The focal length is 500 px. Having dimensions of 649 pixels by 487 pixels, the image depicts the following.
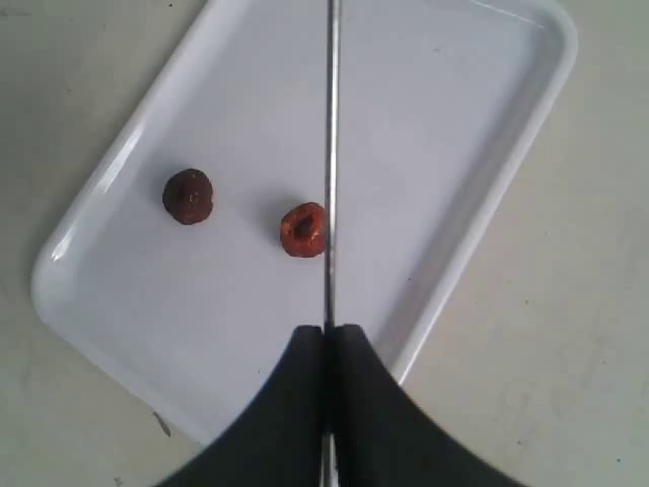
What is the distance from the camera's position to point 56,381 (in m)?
0.257

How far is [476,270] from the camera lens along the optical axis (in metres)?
0.226

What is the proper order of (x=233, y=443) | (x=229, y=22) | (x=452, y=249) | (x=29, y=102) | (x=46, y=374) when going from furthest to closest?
1. (x=29, y=102)
2. (x=229, y=22)
3. (x=46, y=374)
4. (x=452, y=249)
5. (x=233, y=443)

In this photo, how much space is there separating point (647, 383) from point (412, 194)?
4.83 inches

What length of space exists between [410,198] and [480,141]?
0.141ft

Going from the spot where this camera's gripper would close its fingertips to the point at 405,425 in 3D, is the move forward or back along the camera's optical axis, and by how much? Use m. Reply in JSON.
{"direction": "back", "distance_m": 0.044}

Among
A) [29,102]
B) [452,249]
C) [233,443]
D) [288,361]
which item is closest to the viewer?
[233,443]

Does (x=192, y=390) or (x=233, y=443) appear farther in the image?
(x=192, y=390)

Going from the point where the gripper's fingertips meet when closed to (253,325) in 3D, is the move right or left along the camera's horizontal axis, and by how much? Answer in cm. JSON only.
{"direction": "left", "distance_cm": 3.5}

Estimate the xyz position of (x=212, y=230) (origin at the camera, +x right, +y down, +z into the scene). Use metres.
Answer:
(-0.057, 0.003, 0.259)

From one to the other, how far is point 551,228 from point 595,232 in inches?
0.70

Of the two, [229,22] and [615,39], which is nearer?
[615,39]

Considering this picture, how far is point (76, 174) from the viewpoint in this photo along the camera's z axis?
0.289m

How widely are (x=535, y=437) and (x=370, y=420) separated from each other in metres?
0.159

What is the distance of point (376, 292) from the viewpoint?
0.232m

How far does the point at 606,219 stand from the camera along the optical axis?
0.219 meters

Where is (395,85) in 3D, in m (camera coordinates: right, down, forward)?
(0.038, -0.071, 0.258)

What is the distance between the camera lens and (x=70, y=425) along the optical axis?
24.9 centimetres

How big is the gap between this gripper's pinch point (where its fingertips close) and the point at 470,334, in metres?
0.118

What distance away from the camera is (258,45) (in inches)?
11.13

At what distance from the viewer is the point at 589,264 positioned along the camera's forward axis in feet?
0.710

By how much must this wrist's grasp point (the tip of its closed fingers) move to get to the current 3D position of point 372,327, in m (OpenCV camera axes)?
(0.021, 0.013, 0.108)

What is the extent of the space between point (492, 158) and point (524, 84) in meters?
0.041

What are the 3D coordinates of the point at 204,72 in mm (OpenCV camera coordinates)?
(-67, -86, 285)

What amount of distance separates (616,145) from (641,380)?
101mm

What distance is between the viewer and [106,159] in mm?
275

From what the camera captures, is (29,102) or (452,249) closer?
(452,249)
